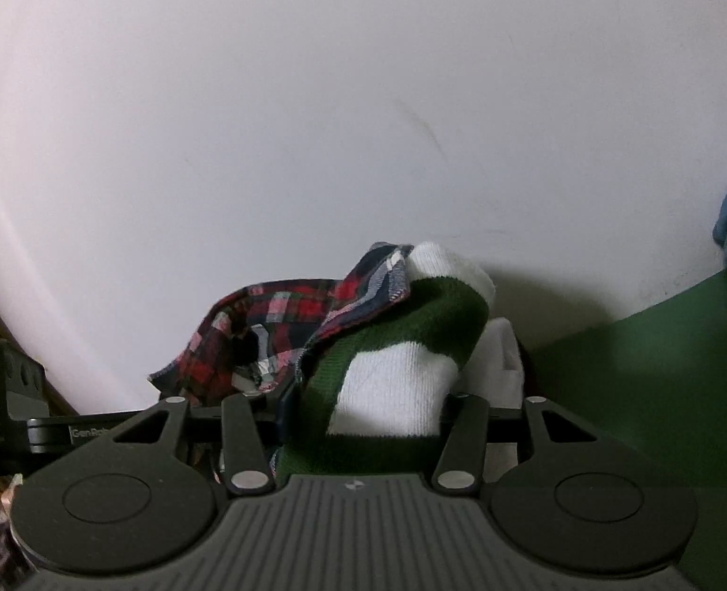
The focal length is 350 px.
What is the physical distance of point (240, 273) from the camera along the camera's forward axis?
0.382 metres

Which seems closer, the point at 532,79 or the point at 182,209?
the point at 532,79

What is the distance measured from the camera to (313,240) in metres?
0.329

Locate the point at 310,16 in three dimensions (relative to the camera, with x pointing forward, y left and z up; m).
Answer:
(0.207, 0.039, 0.215)

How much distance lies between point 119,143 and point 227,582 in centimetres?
45.5

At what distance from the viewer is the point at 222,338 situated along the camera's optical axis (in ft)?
0.639

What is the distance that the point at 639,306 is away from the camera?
0.246 meters

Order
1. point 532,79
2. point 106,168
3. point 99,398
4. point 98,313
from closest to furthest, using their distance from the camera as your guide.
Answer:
point 532,79 < point 106,168 < point 98,313 < point 99,398

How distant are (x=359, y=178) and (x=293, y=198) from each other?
6.7cm

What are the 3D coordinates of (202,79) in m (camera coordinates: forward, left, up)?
(0.256, 0.148, 0.200)

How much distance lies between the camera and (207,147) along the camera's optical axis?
29.9 cm

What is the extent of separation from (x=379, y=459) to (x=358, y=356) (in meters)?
0.031

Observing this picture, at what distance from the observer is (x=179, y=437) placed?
68 mm

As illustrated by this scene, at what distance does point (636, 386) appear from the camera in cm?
19.8

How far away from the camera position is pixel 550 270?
27.5 cm

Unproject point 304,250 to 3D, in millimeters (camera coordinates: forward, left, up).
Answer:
(339, 57, 44)

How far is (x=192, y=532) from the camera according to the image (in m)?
0.040

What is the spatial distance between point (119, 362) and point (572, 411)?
0.823m

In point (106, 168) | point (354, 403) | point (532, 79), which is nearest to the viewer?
point (354, 403)

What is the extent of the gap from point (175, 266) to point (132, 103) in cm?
21.7

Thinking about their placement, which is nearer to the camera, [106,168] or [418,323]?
[418,323]

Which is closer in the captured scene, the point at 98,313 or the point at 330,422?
the point at 330,422

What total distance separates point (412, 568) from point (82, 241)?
2.106ft
